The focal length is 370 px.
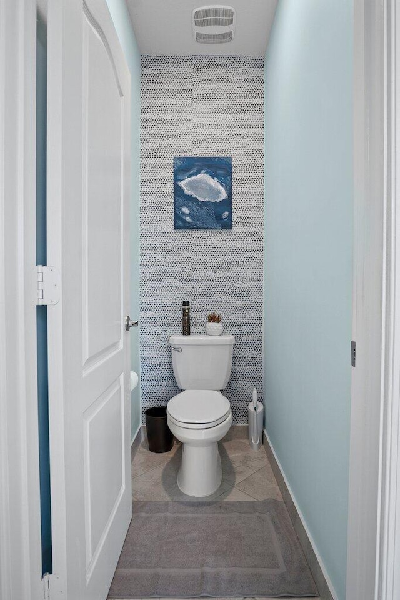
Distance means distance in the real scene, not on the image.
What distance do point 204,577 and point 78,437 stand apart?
84cm

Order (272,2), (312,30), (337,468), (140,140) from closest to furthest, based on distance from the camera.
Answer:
(337,468), (312,30), (272,2), (140,140)

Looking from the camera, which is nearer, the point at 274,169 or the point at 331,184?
the point at 331,184

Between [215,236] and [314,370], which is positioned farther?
[215,236]

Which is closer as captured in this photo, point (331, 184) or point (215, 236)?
point (331, 184)

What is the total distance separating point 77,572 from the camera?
3.32 ft

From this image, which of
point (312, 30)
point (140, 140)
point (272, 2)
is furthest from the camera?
point (140, 140)

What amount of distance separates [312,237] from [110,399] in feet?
3.22

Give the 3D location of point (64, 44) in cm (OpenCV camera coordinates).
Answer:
(-33, -62, 91)

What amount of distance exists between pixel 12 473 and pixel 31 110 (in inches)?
31.4

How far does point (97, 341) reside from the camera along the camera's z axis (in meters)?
1.20

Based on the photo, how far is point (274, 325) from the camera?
2.27m

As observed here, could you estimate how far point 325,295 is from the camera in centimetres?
131

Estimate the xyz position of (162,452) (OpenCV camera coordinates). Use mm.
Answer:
(-242, 992, 2432)

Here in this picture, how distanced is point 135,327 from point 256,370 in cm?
92

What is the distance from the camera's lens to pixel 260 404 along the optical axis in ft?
8.32

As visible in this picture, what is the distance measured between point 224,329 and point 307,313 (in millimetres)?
1171

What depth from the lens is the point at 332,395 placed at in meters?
1.23

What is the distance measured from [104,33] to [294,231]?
107cm

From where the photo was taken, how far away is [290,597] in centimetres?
130

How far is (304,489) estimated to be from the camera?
5.11 ft

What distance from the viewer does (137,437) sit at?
2.50 m

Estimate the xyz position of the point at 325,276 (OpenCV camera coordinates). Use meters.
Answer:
(0.44, -0.08, 1.30)
